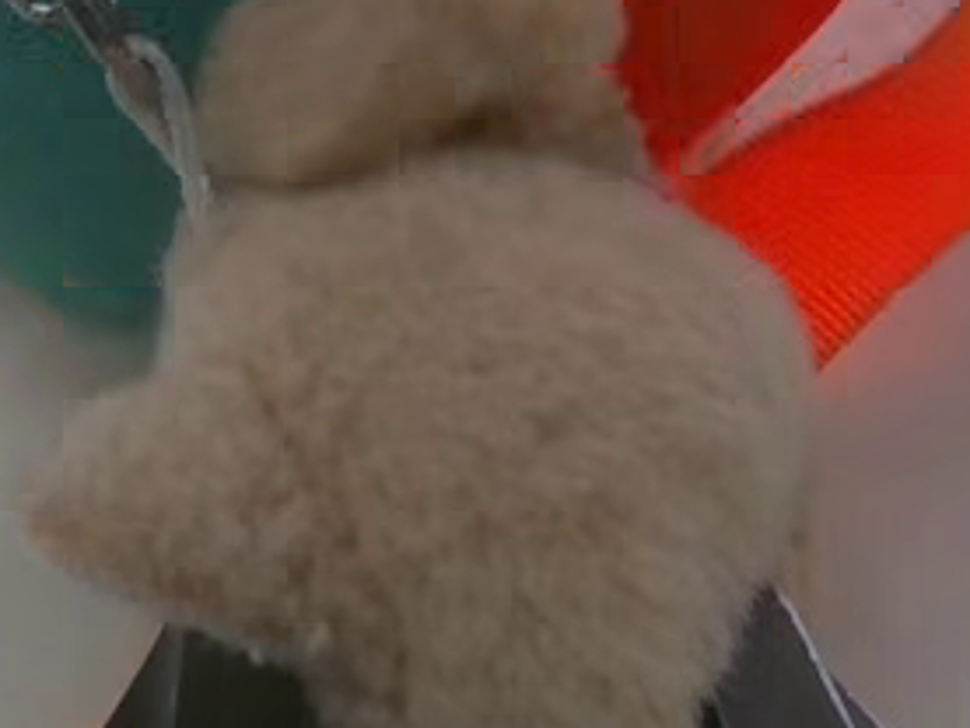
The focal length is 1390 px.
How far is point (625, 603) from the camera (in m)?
0.066
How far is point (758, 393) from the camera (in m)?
0.074
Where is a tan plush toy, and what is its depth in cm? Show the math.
Position in the image: (499, 460)
Edges: (55, 452), (742, 622)
Span in pixels = √((742 - 55)² + (622 - 452)²) = 708 px
Actual span ≈ 3.6 cm
Depth = focal length × actual span / span in pixels = 1390 × 3.6 / 708 = 7.1 cm
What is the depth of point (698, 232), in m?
0.081
